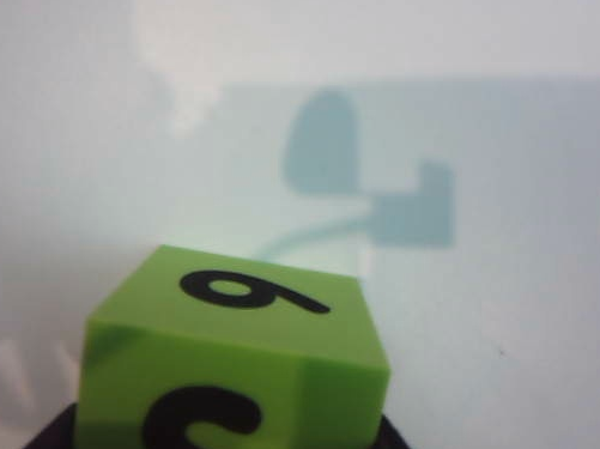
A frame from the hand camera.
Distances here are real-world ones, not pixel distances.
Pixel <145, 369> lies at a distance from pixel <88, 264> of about 0.06m.
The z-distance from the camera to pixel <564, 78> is 0.13m.
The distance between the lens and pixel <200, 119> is 0.13m.
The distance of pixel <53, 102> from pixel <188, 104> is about 0.03m.
